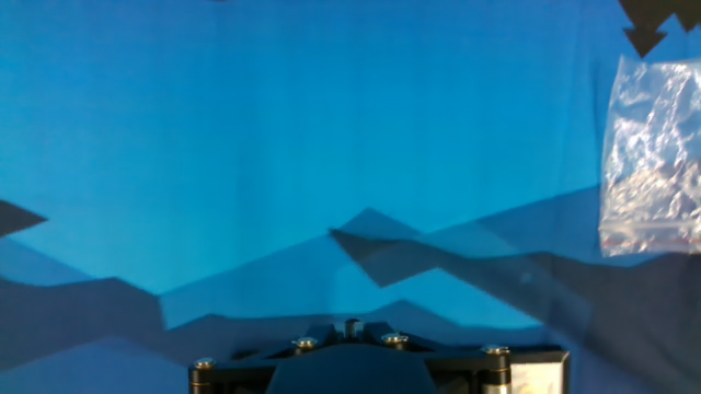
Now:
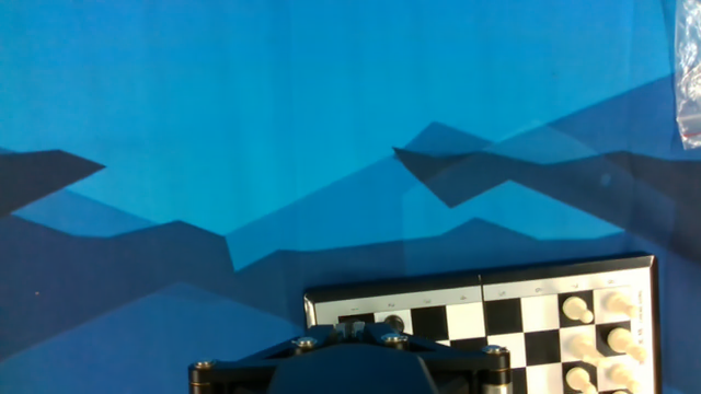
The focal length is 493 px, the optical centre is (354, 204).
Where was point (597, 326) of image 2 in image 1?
out of view
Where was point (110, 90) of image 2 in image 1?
[59, 147]
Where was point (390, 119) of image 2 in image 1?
[328, 201]
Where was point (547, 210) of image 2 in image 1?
[469, 300]
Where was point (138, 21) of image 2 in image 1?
[92, 85]
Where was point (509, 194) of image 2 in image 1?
[436, 280]
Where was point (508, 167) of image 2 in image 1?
[436, 256]
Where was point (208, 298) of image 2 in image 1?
[138, 353]
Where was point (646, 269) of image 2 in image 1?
[558, 365]
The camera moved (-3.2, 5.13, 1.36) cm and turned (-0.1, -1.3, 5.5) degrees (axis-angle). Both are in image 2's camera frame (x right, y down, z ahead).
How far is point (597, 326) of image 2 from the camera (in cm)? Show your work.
Match in image 1: out of view, so can't triangulate
Depth by eye ≈ 31.2 cm
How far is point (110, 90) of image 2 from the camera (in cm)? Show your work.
Match in image 1: (59, 147)
Lens distortion: small
With the camera's turn undone = (59, 147) rotated by (0.1, 1.3, -5.5) degrees = (70, 175)
Parallax in y = 175 - 90 = 85 px
Pixels from centre = 175 - 204 = -29 px
Depth = (focal length × move down - pixels from centre × move ahead) / parallax = (493 × 5.13 - (-29) × 1.36) / 85 = (2529.09 - (-39.44)) / 85 = 2568.53 / 85 = 30.2 cm
